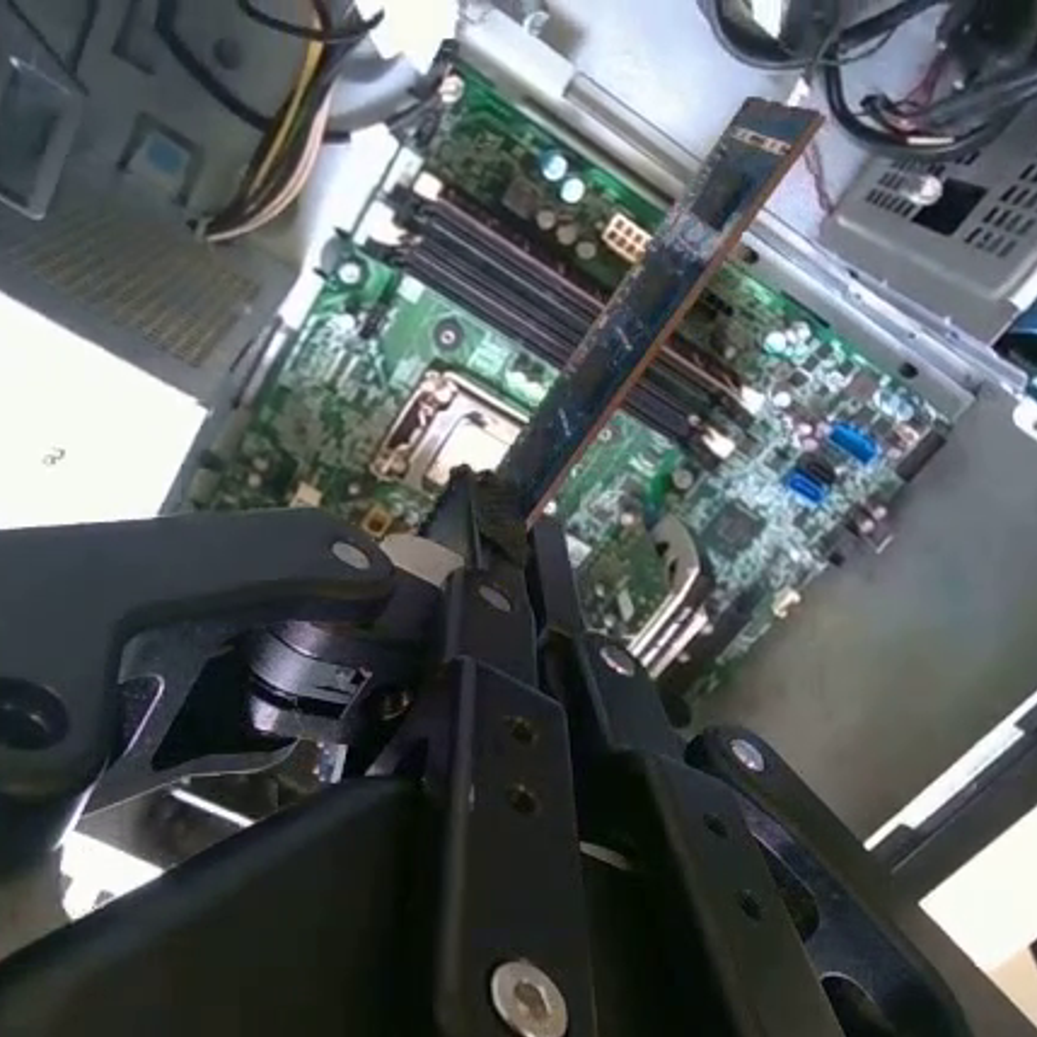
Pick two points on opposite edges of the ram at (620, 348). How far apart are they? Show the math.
Actual span ≈ 7.2 cm
Edges: (518, 498), (786, 107)
Span in the image = √((786 - 518)² + (498 - 107)²) = 474 px
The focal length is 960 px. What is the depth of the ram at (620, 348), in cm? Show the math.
Distance = focal length × actual span / span in the image = 960 × 7.2 / 474 = 14.6 cm
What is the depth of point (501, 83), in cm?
33.3
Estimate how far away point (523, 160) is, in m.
0.338
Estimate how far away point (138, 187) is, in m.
0.345
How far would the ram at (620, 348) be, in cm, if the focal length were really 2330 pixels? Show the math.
Distance = focal length × actual span / span in the image = 2330 × 7.2 / 474 = 35.4 cm
